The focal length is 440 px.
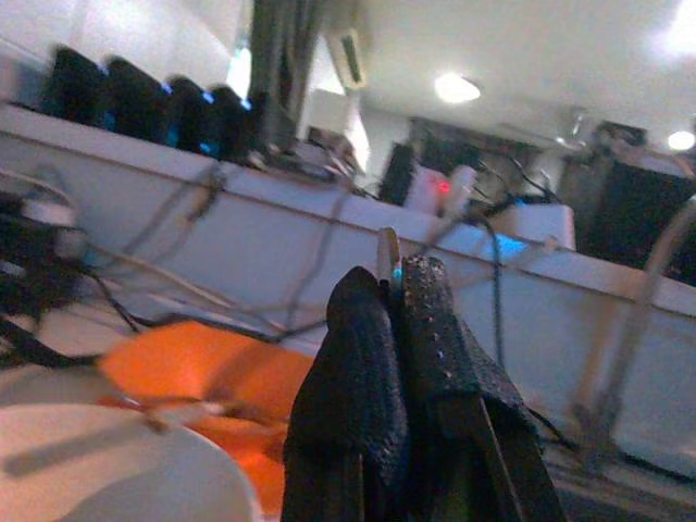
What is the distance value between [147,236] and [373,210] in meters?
0.311

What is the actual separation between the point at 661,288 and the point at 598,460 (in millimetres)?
213

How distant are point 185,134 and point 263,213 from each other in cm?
20.2

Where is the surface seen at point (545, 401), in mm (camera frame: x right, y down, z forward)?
(247, 172, 549)

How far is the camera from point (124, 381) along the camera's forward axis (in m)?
0.327

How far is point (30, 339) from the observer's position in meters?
0.431

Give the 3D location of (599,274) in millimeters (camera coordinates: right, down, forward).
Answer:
(300, 11, 520)

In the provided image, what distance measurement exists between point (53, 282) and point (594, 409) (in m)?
0.656

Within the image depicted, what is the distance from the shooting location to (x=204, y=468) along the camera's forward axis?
0.725 feet

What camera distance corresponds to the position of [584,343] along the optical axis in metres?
0.535

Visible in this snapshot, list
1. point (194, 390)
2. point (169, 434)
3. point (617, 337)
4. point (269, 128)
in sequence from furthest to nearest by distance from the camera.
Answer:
point (269, 128) → point (617, 337) → point (194, 390) → point (169, 434)

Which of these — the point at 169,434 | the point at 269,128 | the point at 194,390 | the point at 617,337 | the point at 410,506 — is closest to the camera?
the point at 410,506

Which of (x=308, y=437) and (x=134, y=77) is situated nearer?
(x=308, y=437)

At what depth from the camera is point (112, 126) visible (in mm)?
634

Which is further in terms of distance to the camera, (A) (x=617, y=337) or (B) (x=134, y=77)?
(B) (x=134, y=77)

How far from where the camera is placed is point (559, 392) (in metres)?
0.545

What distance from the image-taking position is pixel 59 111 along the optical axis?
25.19 inches

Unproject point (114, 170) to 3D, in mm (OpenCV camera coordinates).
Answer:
(-323, -131, 600)

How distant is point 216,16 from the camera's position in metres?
1.112

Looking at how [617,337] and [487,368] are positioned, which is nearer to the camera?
[487,368]

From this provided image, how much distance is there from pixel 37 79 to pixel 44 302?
403mm

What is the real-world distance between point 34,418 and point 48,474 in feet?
0.096

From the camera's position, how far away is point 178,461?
226mm
